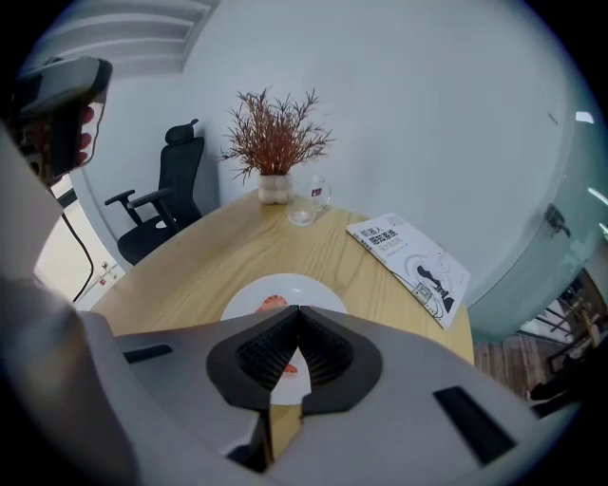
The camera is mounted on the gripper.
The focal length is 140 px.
| depth reading for the point at x=181, y=161 | 0.77 m |
| camera depth of the plate at x=302, y=284 | 0.20 m |
| viewer distance to the point at x=313, y=109 | 0.49 m |
| depth of the point at x=218, y=136 | 0.78 m |
| viewer distance to the point at x=245, y=262 | 0.23 m |
| the point at x=396, y=217 distance to camera | 0.35 m |
| est. distance the point at x=396, y=217 to the plate at x=302, y=284 | 0.33 m |
